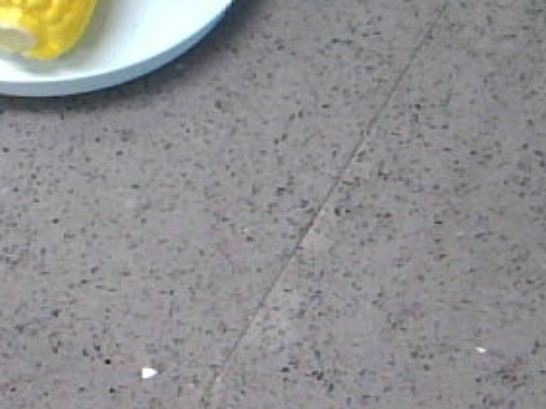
(1) Depth reading at pixel (220, 315)? Answer in a sentence.
Solution: The range from the camera to pixel (220, 315) is 12.9 in.
(2) Estimate the camera's range to pixel (332, 29). Answer in a sentence.
Solution: In this image, the depth of pixel (332, 29) is roughly 16.0 in.
(3) the depth at pixel (267, 386)? Answer in a sentence.
Solution: Pixel (267, 386) lies at roughly 12.4 in from the camera.
(4) Pixel (508, 134) is how far from the camera? Answer in a sentence.
Solution: By my estimate, pixel (508, 134) is 15.1 in from the camera.
